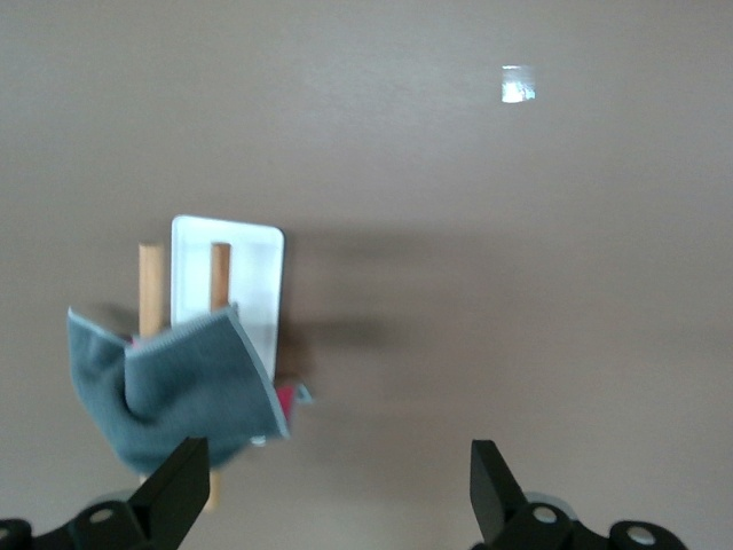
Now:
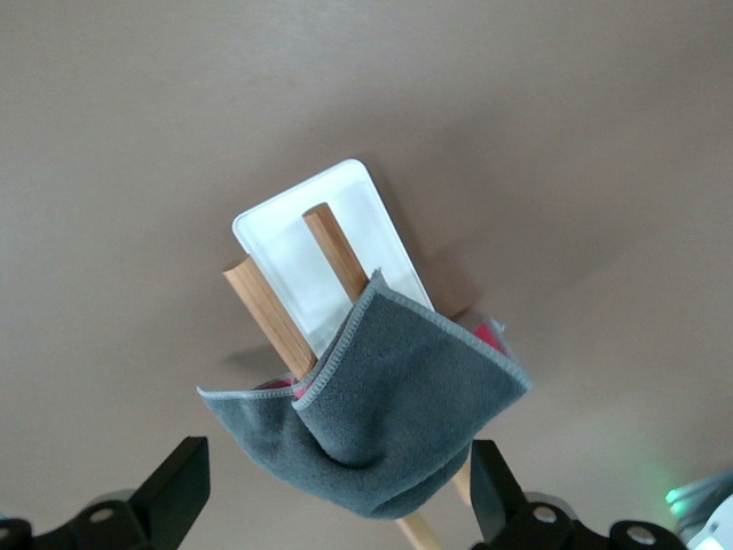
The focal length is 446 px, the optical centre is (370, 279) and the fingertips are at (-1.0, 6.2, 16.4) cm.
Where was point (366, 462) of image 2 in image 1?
[145, 417]
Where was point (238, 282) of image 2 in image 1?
[144, 256]
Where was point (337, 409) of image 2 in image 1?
[151, 370]
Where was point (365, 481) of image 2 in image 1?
[136, 431]
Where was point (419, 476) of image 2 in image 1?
[173, 448]
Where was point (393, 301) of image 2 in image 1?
[233, 328]
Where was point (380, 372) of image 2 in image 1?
[195, 366]
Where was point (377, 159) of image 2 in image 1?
[295, 239]
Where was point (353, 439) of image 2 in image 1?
[148, 396]
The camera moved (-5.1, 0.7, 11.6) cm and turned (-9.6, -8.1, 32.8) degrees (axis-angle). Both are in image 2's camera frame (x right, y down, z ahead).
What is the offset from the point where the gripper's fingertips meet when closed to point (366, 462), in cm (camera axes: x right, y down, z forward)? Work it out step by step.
Match in image 1: (145, 417)
Lens distortion: small
Corrected for the turn = (145, 417) rotated by (9.6, 8.1, -32.8) degrees = (304, 410)
Disparity in x = 304 - 366 = -62 px
Pixels from centre = 304 - 370 = -66 px
Depth = (focal length * move right - pixels from centre * move ahead) / disparity = (446 * (-5.1) - (-66) * 11.6) / (-62) = (-2274.6 - (-765.6)) / (-62) = -1509 / (-62) = 24.3 cm
Right of the camera = (x - centre x) * depth / focal length = (366 - 370) * 24.3 / 446 = -0.2 cm
Down from the camera = (y - centre y) * depth / focal length = (462 - 279) * 24.3 / 446 = 10.0 cm
From the fingertips = (right, down, depth) - fingertips = (-0.2, 10.0, 24.3) - (-1.0, 6.2, 16.4) = (0.8, 3.8, 7.9) cm
Between the fingers? no
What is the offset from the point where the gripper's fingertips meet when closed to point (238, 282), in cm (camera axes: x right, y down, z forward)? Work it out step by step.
Match in image 1: (144, 256)
Lens distortion: small, but the shift is too small to rely on once the turn is undone
Depth: about 21.0 cm
Right of the camera = (x - centre x) * depth / focal length = (238 - 370) * 21.0 / 446 = -6.2 cm
Down from the camera = (y - centre y) * depth / focal length = (282 - 279) * 21.0 / 446 = 0.1 cm
From the fingertips = (right, down, depth) - fingertips = (-6.2, 0.1, 21.0) - (-1.0, 6.2, 16.4) = (-5.2, -6.1, 4.6) cm
Between the fingers? no
